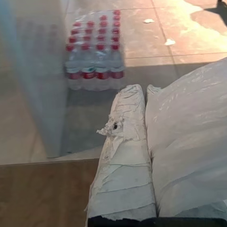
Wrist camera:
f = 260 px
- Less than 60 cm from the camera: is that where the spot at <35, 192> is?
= No.
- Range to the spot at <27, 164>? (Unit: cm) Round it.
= 92
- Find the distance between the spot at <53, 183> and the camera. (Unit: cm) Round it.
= 87
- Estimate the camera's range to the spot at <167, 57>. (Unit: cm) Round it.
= 136
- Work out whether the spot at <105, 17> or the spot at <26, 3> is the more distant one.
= spot at <105, 17>
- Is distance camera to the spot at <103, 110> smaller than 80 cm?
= No.
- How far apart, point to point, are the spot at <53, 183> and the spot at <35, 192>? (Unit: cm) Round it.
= 6
